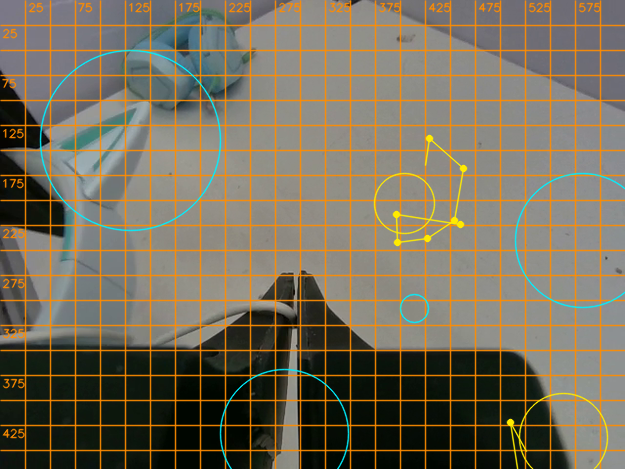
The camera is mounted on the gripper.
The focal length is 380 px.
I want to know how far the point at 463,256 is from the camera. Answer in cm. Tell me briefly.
It's roughly 39.7 cm from the lens.

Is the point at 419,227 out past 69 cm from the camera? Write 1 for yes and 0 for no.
0

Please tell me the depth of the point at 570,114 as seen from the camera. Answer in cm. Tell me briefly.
Close to 48.7 cm.

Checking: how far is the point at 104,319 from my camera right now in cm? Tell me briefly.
It's 12.2 cm away.

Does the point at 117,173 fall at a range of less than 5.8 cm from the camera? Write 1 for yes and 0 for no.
0

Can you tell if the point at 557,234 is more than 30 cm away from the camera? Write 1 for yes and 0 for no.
1

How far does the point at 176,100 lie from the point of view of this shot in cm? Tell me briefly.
The point at 176,100 sits about 56.3 cm away.

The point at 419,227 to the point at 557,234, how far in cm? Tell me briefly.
~14.1 cm

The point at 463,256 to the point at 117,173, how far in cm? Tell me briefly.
34.6 cm

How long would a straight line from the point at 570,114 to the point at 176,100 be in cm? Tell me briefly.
That's roughly 54.2 cm.

